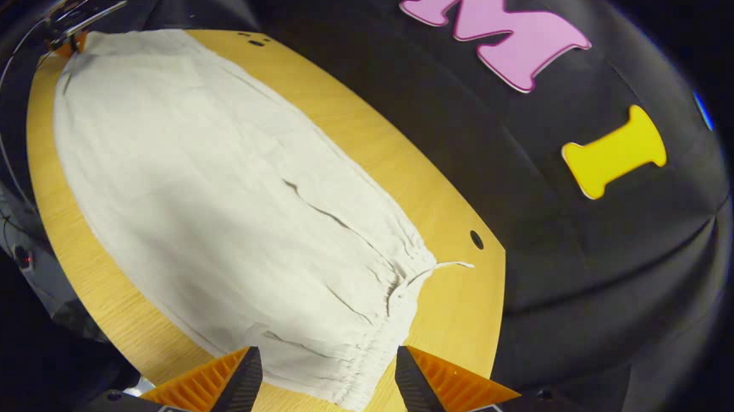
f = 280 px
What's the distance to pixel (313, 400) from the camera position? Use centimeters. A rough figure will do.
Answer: 17 centimeters
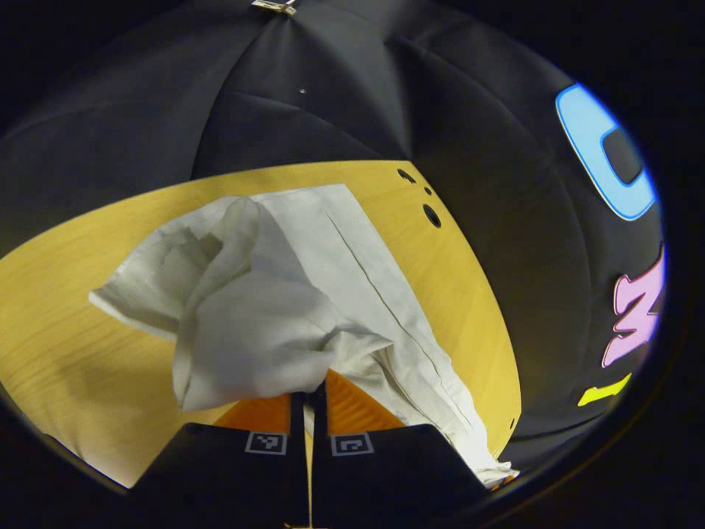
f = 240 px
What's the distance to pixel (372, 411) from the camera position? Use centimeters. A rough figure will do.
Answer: 8 centimeters
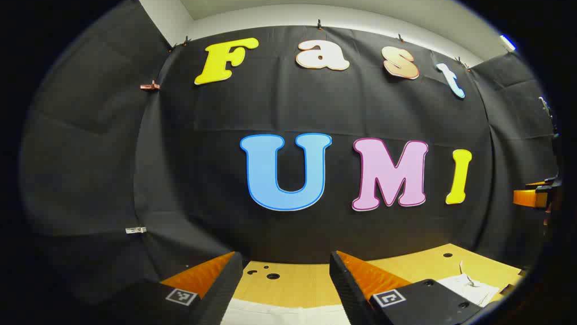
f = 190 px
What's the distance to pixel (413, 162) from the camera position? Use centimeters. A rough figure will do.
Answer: 54 centimeters
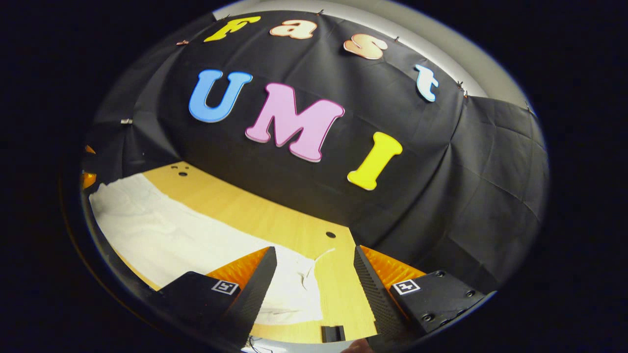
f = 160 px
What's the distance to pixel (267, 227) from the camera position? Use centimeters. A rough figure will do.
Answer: 59 centimeters
